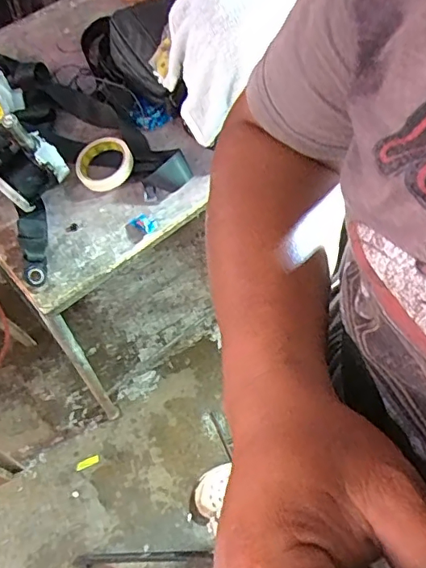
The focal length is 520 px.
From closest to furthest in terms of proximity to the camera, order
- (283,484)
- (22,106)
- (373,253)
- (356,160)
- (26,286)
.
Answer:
1. (283,484)
2. (373,253)
3. (356,160)
4. (26,286)
5. (22,106)

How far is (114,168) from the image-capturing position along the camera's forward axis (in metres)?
0.870

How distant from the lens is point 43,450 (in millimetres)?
1349

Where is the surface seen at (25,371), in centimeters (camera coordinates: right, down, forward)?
(-52.3, 24.4, 142.6)

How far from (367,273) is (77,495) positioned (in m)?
1.255

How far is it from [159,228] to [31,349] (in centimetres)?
78.0

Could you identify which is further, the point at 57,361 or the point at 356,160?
the point at 57,361

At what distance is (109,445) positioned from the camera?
1368 millimetres

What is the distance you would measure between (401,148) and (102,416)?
1.308 meters

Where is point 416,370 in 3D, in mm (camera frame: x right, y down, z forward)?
(91, 39, 236)

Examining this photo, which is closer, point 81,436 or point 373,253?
point 373,253

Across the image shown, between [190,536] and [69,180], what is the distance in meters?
0.912

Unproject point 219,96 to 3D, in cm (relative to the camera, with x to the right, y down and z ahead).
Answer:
(1.0, -29.2, 81.5)

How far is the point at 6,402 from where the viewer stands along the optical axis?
138.8cm

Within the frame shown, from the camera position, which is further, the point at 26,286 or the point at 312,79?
the point at 26,286

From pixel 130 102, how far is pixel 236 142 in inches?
24.34

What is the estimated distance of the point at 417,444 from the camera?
0.805ft

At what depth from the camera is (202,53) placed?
794mm

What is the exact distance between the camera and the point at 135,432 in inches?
54.52

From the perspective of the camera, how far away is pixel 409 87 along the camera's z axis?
0.215 m

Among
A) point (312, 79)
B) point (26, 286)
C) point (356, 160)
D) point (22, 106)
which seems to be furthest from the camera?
point (22, 106)

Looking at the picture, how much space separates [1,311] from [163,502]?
2.080 ft

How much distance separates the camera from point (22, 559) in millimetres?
1231
